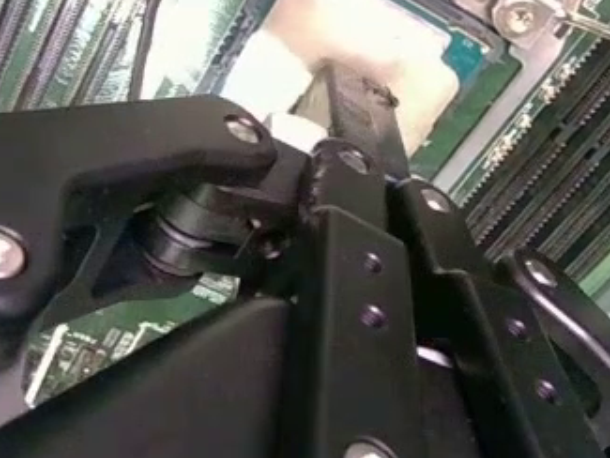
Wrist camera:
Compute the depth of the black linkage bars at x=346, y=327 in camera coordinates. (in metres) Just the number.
0.079

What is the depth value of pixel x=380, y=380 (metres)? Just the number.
0.074

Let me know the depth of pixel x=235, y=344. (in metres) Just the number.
0.079

